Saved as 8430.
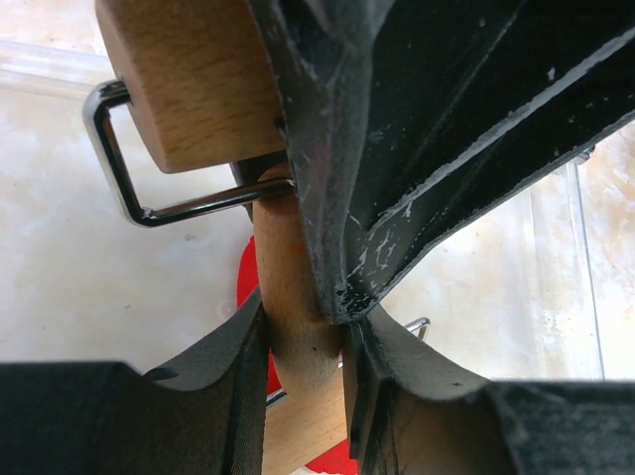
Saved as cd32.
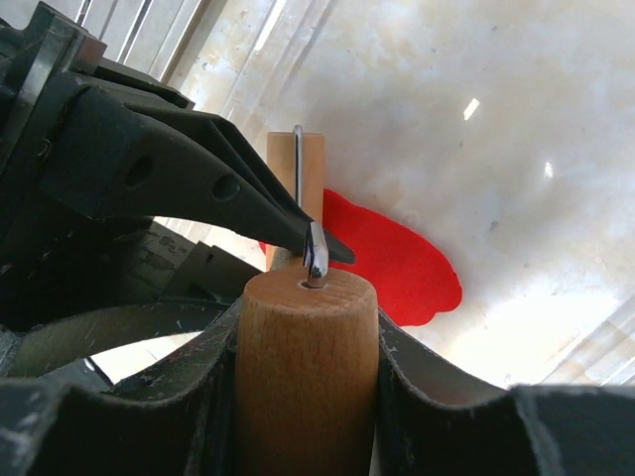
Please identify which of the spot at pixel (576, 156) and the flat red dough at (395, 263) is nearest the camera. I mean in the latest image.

The spot at pixel (576, 156)

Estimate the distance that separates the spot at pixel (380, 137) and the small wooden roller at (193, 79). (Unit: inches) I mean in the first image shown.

1.1 inches

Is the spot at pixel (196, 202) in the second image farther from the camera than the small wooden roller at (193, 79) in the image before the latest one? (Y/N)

Y

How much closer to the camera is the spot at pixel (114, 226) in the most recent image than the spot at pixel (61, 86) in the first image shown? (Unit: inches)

3.7 inches

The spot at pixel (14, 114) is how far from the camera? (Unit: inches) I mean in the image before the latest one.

8.7 inches

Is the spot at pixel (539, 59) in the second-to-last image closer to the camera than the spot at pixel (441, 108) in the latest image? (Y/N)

Y

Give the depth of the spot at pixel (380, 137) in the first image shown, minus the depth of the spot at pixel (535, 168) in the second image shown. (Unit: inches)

-5.6 inches

